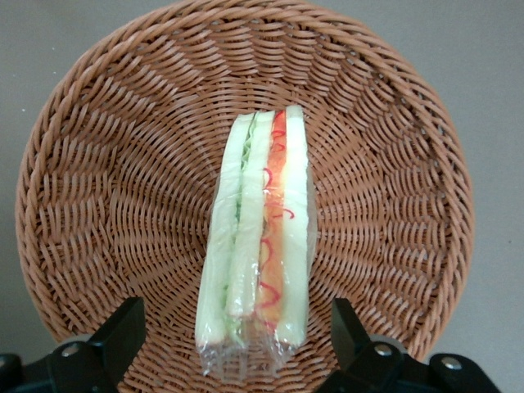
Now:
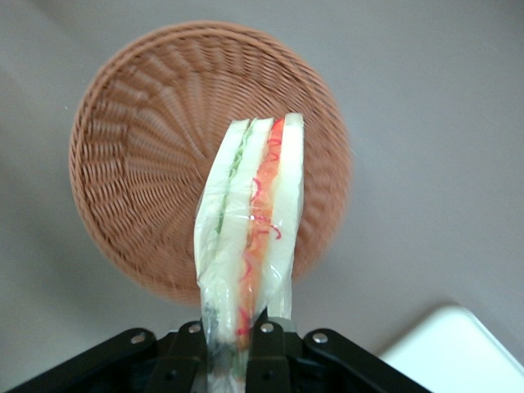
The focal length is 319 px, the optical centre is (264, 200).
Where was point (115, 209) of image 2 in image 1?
[88, 272]
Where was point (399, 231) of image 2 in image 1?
[498, 324]
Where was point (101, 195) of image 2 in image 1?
[66, 251]
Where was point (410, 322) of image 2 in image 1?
out of view
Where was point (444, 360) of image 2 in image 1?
out of view
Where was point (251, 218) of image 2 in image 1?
moved
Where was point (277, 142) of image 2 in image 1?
moved
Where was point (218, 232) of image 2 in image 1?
moved
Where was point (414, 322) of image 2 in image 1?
out of view
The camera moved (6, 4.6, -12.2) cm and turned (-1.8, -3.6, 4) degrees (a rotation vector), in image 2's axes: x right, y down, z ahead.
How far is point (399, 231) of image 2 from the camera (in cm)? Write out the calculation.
In image 1: (498, 324)
Lens distortion: small
Corrected for the turn = (498, 324) rotated by (1.8, 3.6, -4) degrees = (536, 301)
Disparity in x = 536 - 399 = 137 px
Pixels from centre = 536 - 264 = 272 px
Depth = (focal length × move right - pixels from centre × move ahead) / disparity = (319 × 6 - 272 × (-12.2)) / 137 = (1914 - (-3318.4)) / 137 = 5232.4 / 137 = 38.2 cm
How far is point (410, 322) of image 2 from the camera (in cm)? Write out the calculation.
In image 1: out of view, so can't triangulate
Depth ≈ 40.0 cm
